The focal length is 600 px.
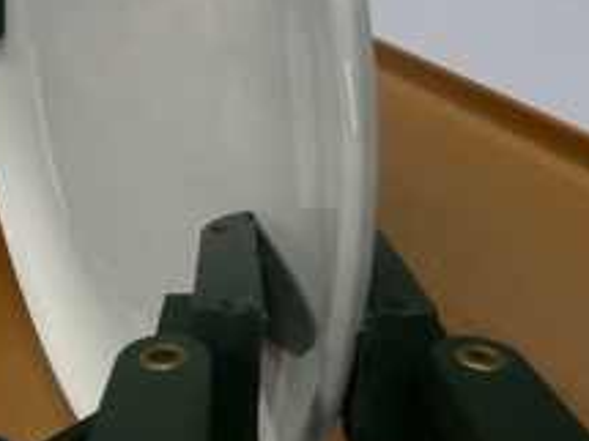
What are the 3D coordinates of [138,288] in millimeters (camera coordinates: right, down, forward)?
(-47, 21, 175)

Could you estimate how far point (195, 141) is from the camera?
0.134 meters

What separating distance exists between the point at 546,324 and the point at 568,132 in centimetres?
7.9

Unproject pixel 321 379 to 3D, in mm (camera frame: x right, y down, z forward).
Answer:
(3, 21, 79)

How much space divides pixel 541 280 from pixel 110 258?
149mm

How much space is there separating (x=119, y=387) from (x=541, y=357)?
0.174 metres

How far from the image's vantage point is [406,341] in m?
0.075

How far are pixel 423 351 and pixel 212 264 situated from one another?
0.031 meters

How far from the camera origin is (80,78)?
182 mm

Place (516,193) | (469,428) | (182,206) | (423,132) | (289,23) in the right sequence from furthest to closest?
1. (423,132)
2. (516,193)
3. (182,206)
4. (289,23)
5. (469,428)

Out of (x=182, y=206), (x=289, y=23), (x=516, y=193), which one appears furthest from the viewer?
(x=516, y=193)

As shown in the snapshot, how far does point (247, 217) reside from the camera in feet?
0.346

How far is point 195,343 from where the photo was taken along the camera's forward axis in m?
0.071

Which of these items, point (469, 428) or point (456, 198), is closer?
point (469, 428)

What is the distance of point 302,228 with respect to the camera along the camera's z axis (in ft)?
0.303

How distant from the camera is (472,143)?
261 mm

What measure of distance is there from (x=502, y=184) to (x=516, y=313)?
5.6 cm

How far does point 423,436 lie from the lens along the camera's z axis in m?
0.076

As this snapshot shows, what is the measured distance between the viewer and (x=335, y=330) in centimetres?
7.5

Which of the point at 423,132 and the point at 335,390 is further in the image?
the point at 423,132

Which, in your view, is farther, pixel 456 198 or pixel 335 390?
pixel 456 198

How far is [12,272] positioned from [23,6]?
14.8 cm

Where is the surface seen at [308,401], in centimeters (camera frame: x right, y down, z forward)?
(0.2, 2.7, 8.9)
